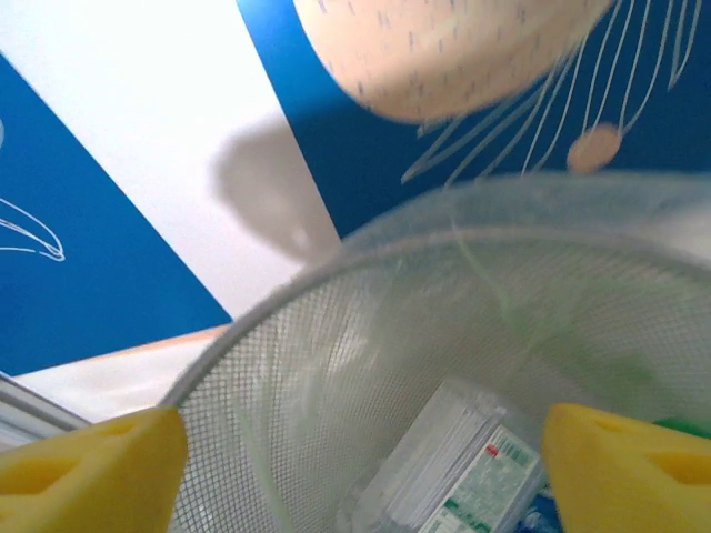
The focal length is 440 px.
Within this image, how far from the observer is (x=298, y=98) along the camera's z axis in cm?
25.4

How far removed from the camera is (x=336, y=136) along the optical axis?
27.4 centimetres

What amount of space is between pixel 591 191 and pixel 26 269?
0.39 metres

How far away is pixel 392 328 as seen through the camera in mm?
224

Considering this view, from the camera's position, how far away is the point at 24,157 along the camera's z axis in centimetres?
26.6

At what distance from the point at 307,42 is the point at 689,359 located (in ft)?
0.76

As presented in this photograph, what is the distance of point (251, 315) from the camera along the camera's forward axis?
193mm

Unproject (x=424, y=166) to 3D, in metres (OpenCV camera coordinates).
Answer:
(0.047, -0.068, 0.296)

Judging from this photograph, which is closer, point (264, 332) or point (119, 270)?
point (264, 332)

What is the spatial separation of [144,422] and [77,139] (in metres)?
0.24

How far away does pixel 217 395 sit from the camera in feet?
0.61

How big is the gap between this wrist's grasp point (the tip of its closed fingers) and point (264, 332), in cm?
11.0

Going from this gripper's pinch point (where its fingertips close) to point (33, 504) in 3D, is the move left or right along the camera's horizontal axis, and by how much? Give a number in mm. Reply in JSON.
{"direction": "left", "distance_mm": 45}

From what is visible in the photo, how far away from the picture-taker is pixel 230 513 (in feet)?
0.65

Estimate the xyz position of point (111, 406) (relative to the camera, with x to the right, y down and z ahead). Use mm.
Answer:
(-289, 167, 511)

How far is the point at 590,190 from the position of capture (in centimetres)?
16.4

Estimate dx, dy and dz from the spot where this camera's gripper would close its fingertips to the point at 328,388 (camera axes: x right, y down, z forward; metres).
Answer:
(-0.016, 0.030, 0.139)

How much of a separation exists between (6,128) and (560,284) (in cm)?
31.1

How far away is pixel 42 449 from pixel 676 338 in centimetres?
20.4

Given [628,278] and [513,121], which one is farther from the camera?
[513,121]

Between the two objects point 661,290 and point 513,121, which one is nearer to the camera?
point 661,290

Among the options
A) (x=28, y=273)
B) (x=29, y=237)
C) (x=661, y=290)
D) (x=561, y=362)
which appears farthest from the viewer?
(x=28, y=273)

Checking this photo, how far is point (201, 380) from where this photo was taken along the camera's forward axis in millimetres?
182

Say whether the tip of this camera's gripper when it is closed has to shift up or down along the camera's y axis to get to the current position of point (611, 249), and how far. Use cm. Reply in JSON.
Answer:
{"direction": "up", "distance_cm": 4.1}

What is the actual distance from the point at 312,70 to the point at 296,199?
9.2cm

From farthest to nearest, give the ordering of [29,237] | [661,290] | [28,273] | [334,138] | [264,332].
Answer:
[28,273]
[29,237]
[334,138]
[264,332]
[661,290]

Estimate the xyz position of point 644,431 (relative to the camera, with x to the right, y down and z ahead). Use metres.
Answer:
(0.051, 0.029, 0.076)
